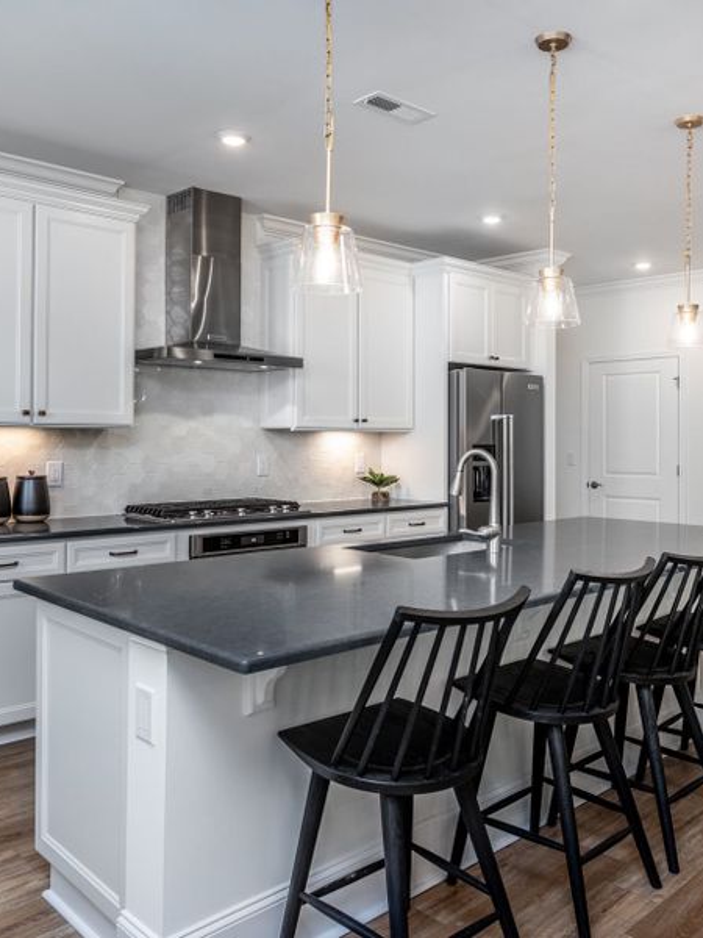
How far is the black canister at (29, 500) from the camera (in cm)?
393.9
